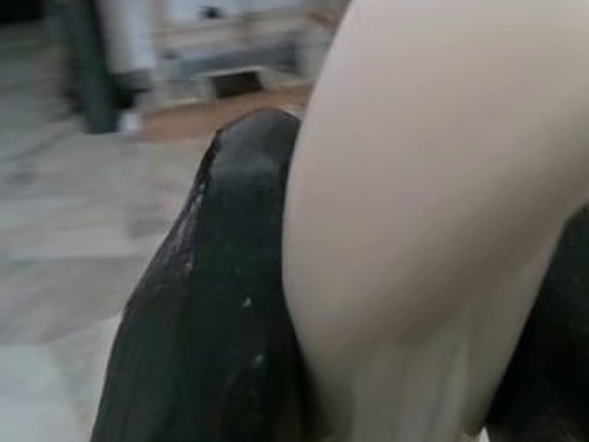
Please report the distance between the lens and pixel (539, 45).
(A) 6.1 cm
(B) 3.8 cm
A
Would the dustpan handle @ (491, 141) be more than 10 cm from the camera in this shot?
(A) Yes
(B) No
B
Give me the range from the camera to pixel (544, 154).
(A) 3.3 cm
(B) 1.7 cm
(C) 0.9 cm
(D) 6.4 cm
D
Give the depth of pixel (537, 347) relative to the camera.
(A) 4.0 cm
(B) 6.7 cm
B
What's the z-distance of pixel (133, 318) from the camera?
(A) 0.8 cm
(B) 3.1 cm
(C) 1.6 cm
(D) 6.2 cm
D
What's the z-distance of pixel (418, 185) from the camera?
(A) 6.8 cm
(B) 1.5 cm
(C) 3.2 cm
A
